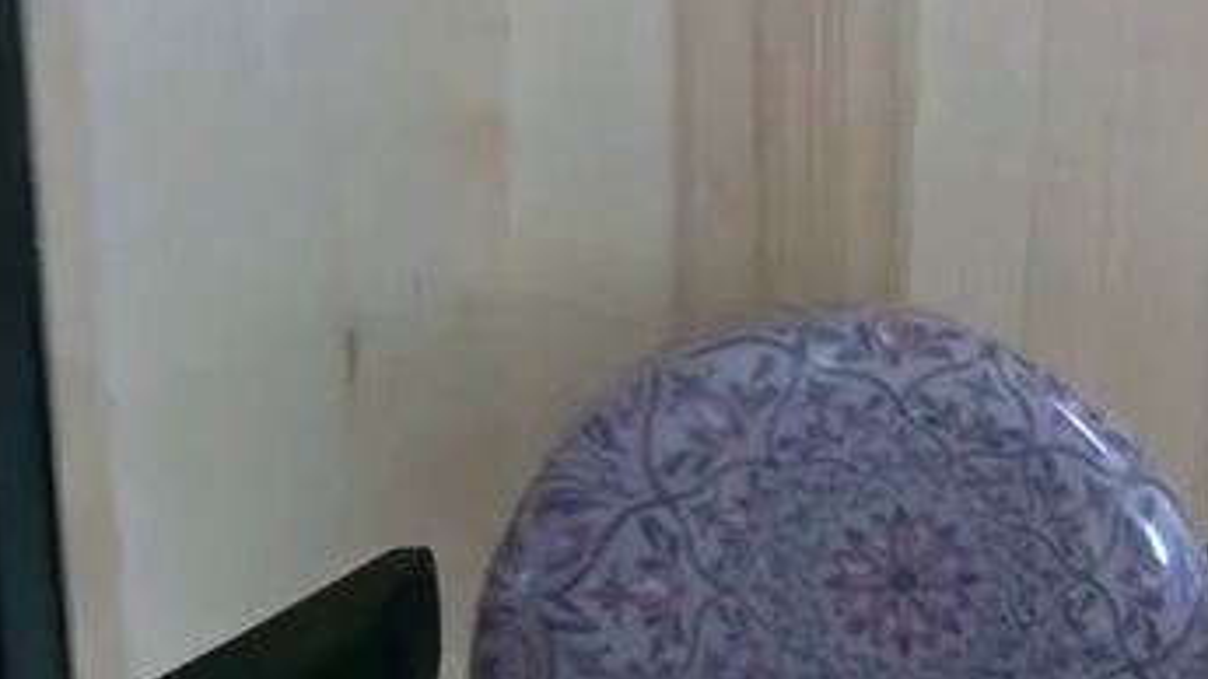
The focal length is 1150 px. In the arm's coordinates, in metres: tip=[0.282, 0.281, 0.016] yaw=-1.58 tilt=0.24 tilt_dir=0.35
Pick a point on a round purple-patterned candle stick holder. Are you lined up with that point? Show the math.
Round purple-patterned candle stick holder: at (831, 663)
Spot straight below the gripper: (852, 608)
Gap right in the image ≈ -0.002 m
Gap up in the image ≈ 0.001 m
Image right, in the arm's axes = (cos(yaw), sin(yaw)) = (cos(-1.58), sin(-1.58)) = (-0.009, -1.000)
Image up, in the arm's axes = (-sin(yaw), cos(yaw)) = (1.000, -0.009)
Move = gap right · image right + gap up · image up = -0.002 · (-0.009, -1.000) + 0.001 · (1.000, -0.009) = (0.001, 0.002) m
Goal = tip + move = (0.282, 0.281) + (0.001, 0.002) = (0.283, 0.283) m
Length of the move = √(0.001² + 0.002²) = 0.002 m
Lined up (within 0.02 m)? 0.002 < 0.02, so yes
